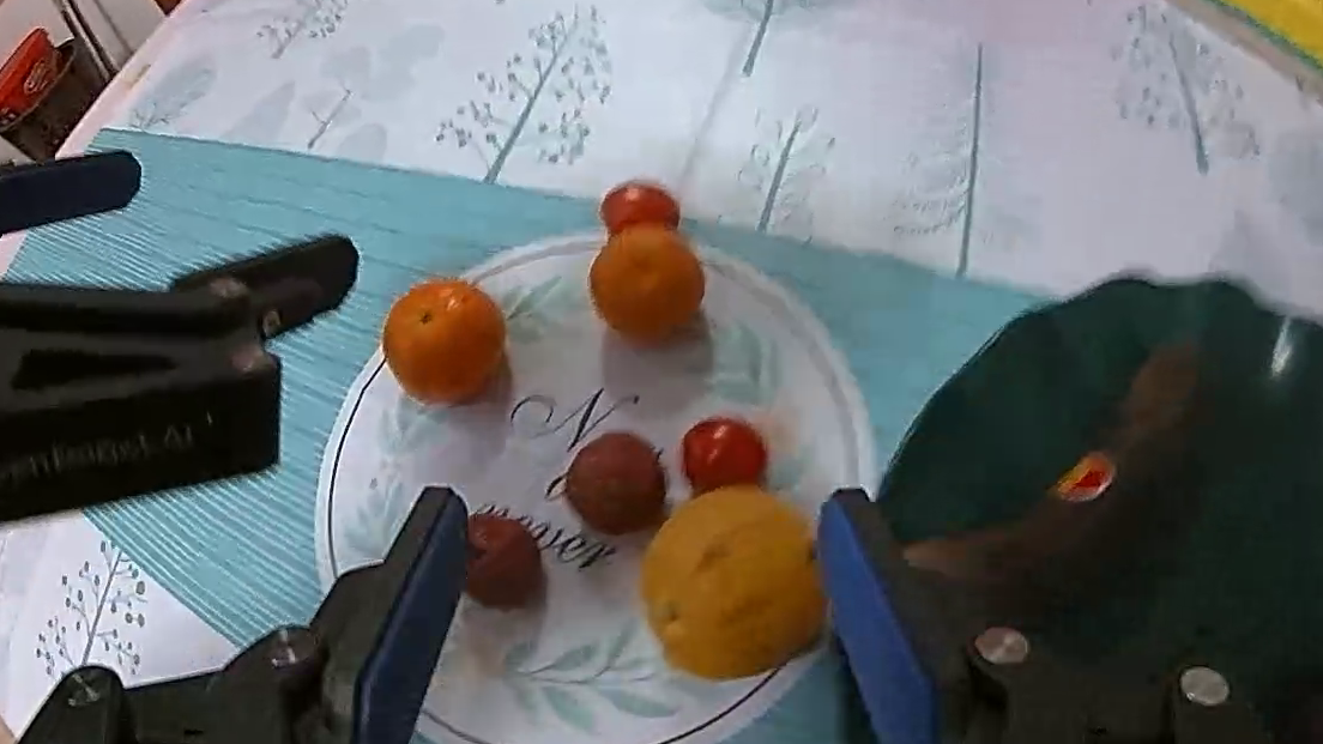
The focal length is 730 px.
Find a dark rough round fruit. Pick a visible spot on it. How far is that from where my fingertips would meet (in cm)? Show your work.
Where the fingertips would meet: at (649, 512), depth ~ 12.9 cm
Dark rough round fruit: at (616, 478), depth ~ 21.7 cm
Ahead = object depth - fingertip depth = 21.7 - 12.9 = 8.8 cm
Right of the fingertips ~ -0.9 cm
Down from the fingertips ~ 1.4 cm
Distance = sqrt(ahead**2 + right**2 + down**2) = sqrt(8.8**2 + (-0.9)**2 + 1.4**2) = 9.0 cm
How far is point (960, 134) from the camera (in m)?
0.290
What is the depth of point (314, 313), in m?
0.149
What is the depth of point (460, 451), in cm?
26.0
